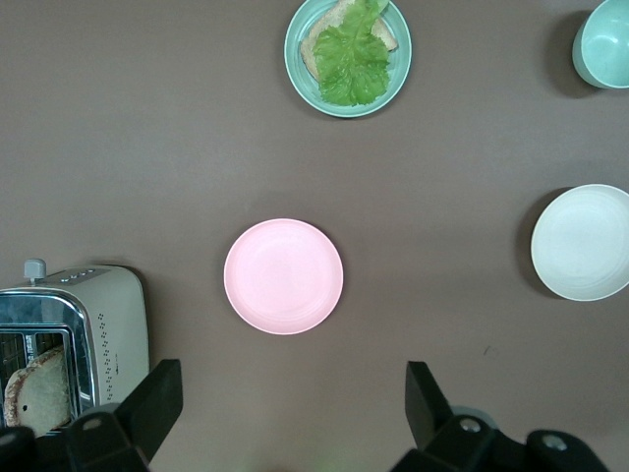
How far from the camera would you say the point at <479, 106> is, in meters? around 0.623 meters
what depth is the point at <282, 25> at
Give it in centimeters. around 60.4 centimeters
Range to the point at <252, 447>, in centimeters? around 70.0 centimeters
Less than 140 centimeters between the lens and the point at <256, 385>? yep
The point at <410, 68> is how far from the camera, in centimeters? around 61.4 centimeters
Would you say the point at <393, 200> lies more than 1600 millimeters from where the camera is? nope
